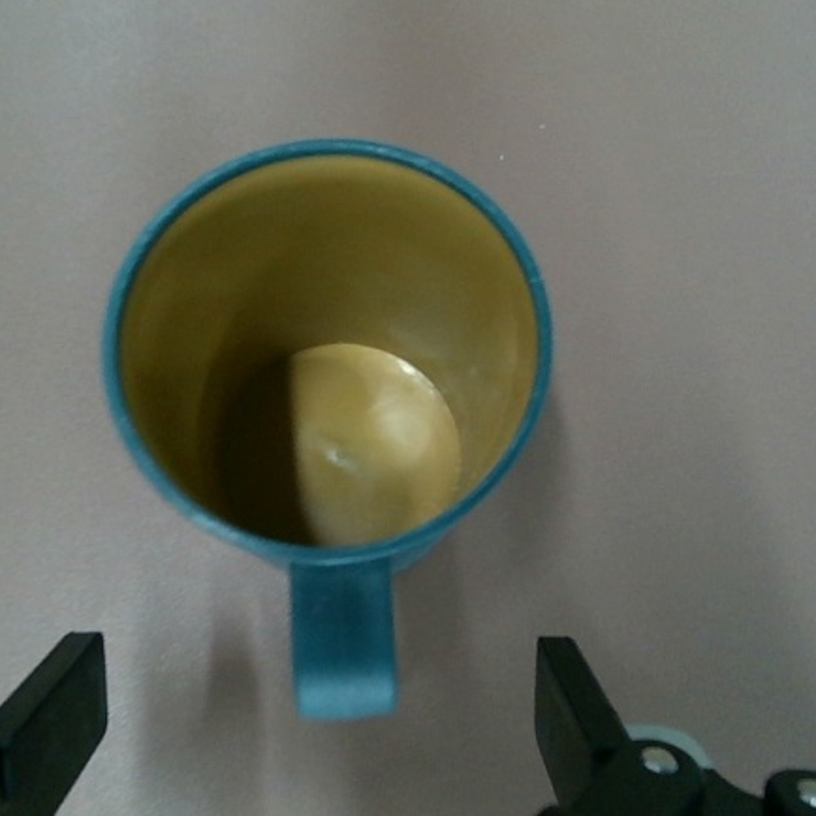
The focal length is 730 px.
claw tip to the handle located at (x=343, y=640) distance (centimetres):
1.4
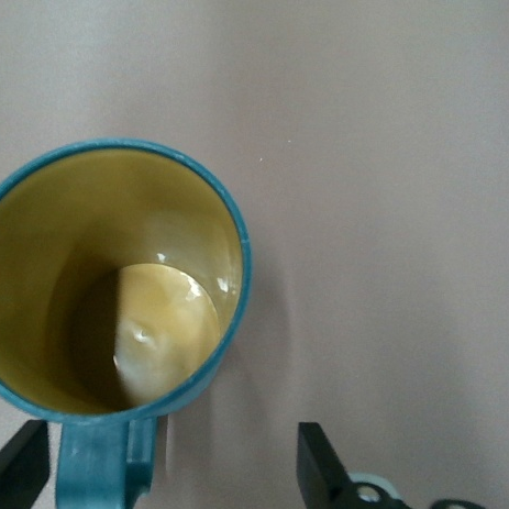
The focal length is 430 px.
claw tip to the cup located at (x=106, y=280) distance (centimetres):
8.1
